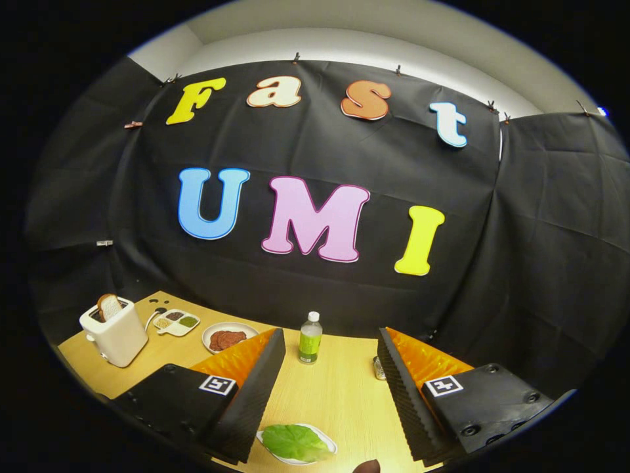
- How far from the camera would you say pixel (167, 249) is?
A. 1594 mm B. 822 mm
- B
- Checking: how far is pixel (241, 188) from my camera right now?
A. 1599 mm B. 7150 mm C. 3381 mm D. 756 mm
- D
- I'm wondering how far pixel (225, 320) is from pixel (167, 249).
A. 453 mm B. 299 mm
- A
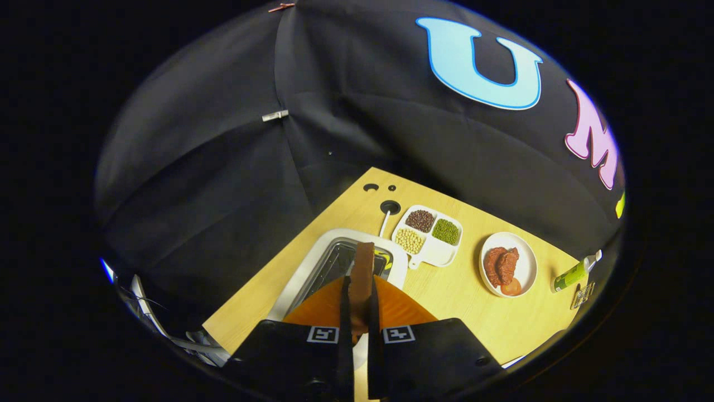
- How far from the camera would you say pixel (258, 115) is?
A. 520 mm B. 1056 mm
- A
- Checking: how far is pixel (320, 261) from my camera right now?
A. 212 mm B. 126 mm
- A
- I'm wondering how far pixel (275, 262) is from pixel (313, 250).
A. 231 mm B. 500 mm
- A
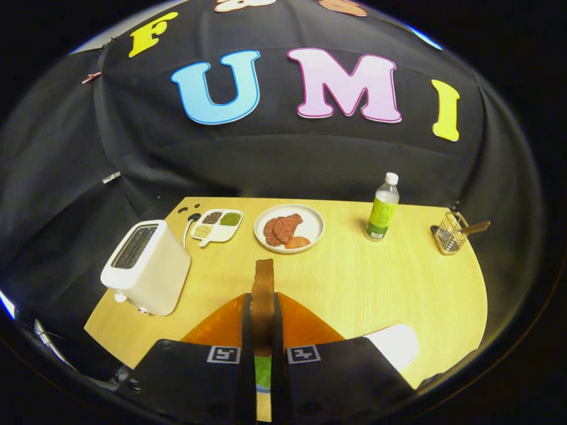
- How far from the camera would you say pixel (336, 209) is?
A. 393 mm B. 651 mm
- B
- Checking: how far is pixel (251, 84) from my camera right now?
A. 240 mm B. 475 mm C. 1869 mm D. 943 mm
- B
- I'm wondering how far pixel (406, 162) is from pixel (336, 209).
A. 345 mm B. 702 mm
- A
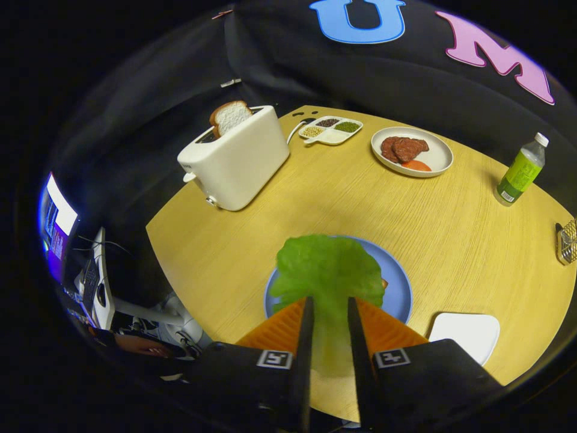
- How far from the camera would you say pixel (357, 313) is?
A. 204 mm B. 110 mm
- B
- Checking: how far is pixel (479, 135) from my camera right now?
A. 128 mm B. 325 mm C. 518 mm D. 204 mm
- B
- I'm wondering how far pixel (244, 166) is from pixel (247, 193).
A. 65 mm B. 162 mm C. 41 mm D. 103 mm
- A
